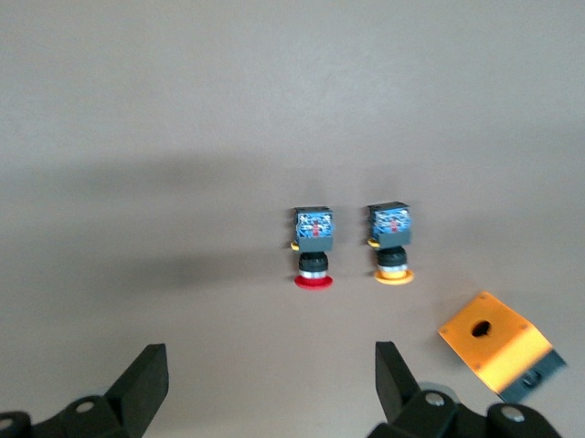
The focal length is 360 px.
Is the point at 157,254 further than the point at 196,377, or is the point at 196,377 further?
the point at 196,377

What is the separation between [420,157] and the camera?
34.9cm

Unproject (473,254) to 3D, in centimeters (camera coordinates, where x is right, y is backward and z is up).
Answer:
(19.5, -38.3, -3.7)

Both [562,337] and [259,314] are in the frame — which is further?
[562,337]

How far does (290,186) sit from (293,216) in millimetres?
30

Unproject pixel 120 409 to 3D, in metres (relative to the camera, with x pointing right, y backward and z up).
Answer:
(-0.055, -0.111, -0.060)

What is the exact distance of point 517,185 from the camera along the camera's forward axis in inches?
14.43

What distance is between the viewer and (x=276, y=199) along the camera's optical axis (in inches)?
13.60

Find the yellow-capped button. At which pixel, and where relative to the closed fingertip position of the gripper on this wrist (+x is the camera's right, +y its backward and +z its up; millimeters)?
(390, 242), offset (103, -174, 39)

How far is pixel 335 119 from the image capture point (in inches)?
13.03

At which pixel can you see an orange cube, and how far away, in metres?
[494, 341], 0.343 metres

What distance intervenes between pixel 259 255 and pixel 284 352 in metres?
0.12

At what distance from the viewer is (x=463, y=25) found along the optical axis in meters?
0.32

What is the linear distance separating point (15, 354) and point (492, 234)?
1.681 ft

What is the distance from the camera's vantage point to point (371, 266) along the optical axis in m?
0.37

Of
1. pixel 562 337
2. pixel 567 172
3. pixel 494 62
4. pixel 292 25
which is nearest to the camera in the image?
pixel 292 25

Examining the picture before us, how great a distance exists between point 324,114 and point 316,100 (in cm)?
1.4

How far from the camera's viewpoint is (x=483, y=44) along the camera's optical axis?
1.071 ft

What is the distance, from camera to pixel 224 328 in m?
0.38
